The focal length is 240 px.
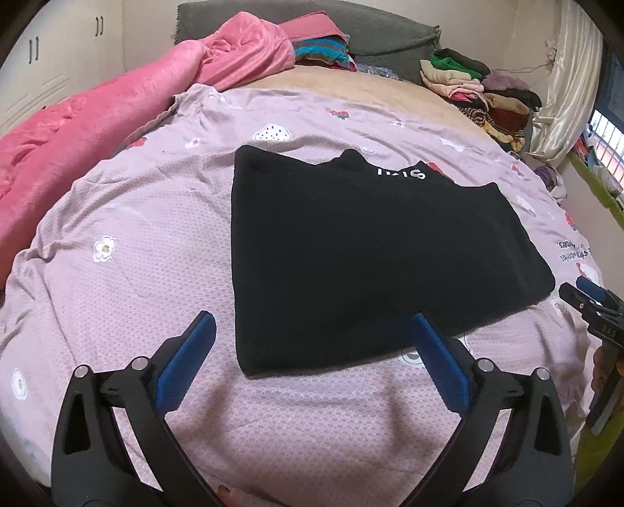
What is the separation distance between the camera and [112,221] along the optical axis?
8.36 inches

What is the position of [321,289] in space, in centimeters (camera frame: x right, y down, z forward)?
(0.7, 3.0, 17.5)

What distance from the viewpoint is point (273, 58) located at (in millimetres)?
870

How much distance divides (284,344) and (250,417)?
0.055 m

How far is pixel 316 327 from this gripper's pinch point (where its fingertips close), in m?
0.036

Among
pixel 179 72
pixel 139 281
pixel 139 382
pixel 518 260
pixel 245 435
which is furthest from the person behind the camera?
pixel 179 72

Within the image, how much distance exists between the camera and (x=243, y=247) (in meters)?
0.195

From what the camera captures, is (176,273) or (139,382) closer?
(139,382)

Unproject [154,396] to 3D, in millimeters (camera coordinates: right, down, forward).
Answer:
(-50, 47, 53)

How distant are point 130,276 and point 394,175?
0.335 m

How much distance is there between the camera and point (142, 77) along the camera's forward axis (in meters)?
0.350

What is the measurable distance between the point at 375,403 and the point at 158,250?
226 mm

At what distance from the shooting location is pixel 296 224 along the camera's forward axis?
21.7cm

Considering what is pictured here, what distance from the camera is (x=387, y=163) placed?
14.02 inches

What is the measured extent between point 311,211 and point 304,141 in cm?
15.9

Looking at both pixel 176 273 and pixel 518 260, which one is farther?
pixel 518 260

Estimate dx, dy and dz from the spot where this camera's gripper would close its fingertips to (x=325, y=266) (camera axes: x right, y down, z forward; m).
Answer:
(0.011, -0.021, 0.056)

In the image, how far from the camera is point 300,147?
33.0 cm

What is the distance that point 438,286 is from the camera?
0.614ft

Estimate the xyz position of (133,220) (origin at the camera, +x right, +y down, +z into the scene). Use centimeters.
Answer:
(-20.3, -3.2, 21.8)

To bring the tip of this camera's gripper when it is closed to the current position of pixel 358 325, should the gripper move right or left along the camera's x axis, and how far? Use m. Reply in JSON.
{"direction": "right", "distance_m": 0.034}

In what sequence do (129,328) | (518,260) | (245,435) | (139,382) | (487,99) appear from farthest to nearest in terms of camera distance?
(487,99) > (518,260) > (129,328) > (245,435) > (139,382)

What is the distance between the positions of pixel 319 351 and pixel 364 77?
1.514 meters

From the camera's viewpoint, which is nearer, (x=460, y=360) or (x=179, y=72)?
(x=460, y=360)

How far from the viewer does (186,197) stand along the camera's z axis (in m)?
0.240

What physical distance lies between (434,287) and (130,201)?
1.132ft

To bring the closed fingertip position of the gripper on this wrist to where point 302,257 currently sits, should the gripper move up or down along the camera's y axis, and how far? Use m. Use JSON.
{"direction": "up", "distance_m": 0.028}
